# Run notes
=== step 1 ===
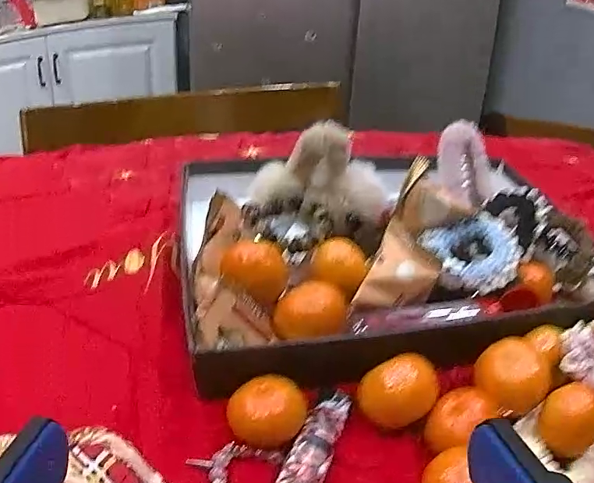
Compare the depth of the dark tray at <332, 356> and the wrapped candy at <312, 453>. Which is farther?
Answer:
The dark tray
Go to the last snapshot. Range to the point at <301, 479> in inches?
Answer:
7.4 inches
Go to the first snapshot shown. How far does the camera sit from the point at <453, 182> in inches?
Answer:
13.7 inches
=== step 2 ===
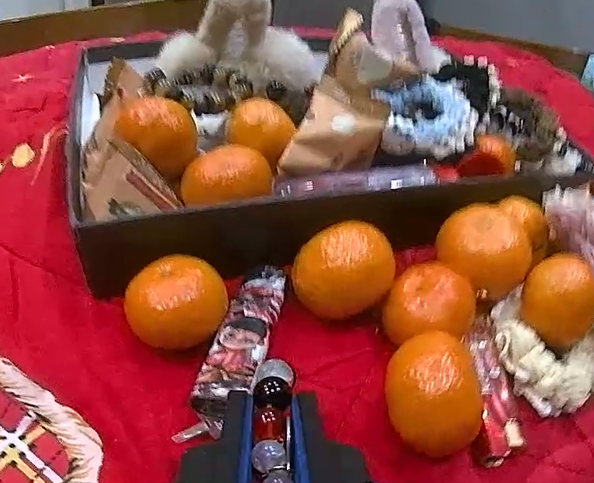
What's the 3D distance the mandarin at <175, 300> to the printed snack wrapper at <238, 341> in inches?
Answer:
1.0 inches
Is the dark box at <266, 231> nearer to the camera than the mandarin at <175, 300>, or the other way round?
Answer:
The mandarin
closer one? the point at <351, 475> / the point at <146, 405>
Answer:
The point at <351, 475>
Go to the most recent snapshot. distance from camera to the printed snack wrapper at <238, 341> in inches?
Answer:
6.4 inches
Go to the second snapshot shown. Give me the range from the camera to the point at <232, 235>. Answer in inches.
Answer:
7.3 inches
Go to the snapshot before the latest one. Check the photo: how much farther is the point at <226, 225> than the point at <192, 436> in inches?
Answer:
3.6 inches
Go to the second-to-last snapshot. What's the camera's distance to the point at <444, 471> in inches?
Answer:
7.1 inches
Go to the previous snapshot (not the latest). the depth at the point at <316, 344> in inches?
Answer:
9.0 inches
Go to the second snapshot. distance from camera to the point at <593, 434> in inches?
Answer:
6.3 inches
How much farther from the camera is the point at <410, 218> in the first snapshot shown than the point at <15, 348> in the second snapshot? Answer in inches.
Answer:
5.7 inches
